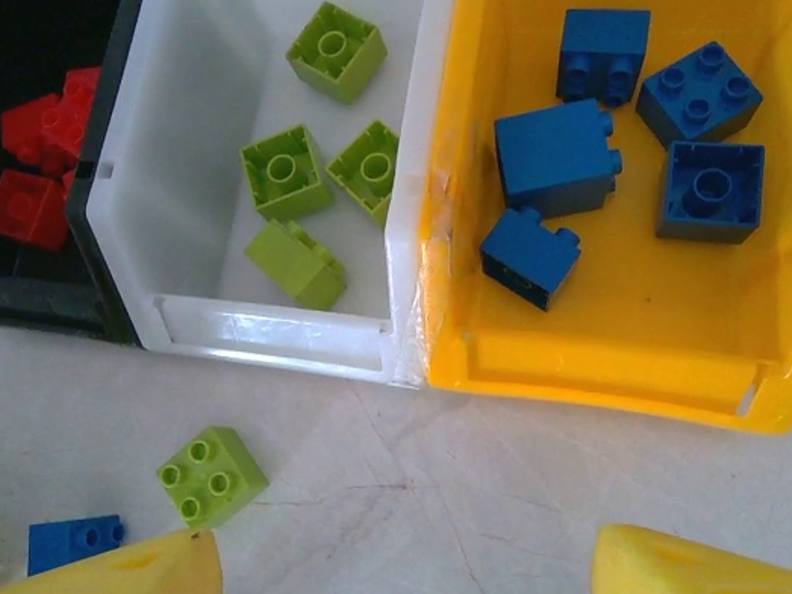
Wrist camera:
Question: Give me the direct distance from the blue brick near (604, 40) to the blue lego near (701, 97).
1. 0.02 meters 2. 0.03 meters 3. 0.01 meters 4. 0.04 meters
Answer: 4

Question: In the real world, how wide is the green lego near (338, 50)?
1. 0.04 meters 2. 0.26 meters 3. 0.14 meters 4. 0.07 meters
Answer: 1

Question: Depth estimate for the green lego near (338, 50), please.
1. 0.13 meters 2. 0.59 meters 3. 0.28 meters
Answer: 3

